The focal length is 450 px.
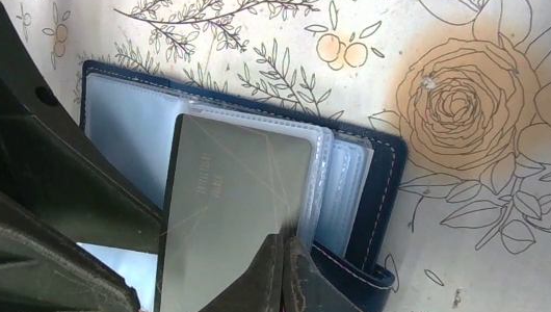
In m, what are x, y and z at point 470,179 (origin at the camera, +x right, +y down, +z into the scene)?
(0.058, 0.007, 0.133)

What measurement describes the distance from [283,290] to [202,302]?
8.1 cm

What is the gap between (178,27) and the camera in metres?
0.192

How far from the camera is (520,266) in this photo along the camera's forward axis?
12.6 cm

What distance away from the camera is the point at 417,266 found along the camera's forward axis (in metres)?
0.141

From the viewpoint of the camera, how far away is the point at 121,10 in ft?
0.690

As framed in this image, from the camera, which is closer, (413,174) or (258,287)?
(258,287)

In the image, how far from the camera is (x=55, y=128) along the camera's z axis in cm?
17.4

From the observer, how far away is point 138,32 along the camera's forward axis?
8.05 inches

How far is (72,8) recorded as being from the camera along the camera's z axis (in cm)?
22.8

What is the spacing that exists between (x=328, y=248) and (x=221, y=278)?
42mm

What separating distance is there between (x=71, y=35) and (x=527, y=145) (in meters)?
0.209

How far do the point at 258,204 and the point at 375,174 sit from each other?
0.134ft

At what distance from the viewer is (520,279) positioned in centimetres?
12.6

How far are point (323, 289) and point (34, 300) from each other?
0.116 metres

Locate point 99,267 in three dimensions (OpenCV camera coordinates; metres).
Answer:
(-0.057, 0.036, 0.145)

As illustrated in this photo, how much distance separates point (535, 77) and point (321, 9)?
0.234 ft

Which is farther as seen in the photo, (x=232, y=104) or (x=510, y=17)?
(x=232, y=104)

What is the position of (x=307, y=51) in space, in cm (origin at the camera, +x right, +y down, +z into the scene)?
(1.1, -3.6, 16.1)

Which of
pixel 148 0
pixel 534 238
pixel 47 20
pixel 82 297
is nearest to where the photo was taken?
pixel 534 238

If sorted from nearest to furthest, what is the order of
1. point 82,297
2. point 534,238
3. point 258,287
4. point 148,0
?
point 258,287 → point 534,238 → point 82,297 → point 148,0

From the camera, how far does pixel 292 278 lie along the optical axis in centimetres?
10.2

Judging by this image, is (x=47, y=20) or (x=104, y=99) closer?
(x=104, y=99)
